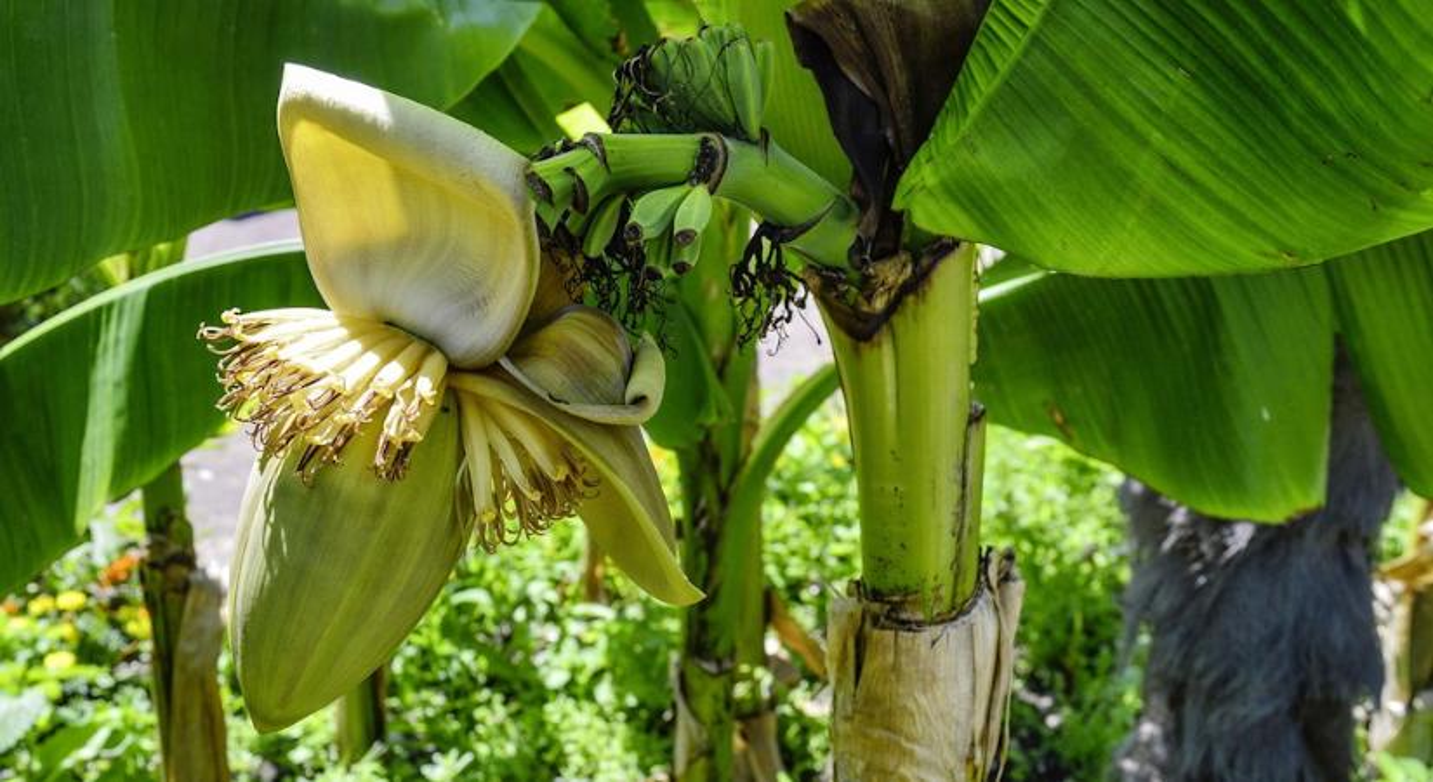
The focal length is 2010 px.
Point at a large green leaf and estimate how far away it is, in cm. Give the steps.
Location: (1173, 381)
Edge pixels: (982, 336), (1326, 416)
Apparent size = sqrt((1326 - 982)^2 + (416 - 336)^2) = 353 px
Actual size: about 26.6 cm
Distance = focal length * actual size / apparent size = 2010 * 26.6 / 353 = 151.5 cm
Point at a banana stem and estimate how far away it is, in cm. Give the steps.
Location: (917, 442)
Edge pixels: (914, 612), (938, 261)
Apparent size = sqrt((938 - 914)^2 + (612 - 261)^2) = 352 px
Actual size: about 19.6 cm
Distance = focal length * actual size / apparent size = 2010 * 19.6 / 352 = 111.9 cm
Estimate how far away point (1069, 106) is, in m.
0.98
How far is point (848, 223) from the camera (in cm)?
103.5
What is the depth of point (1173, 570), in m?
2.10
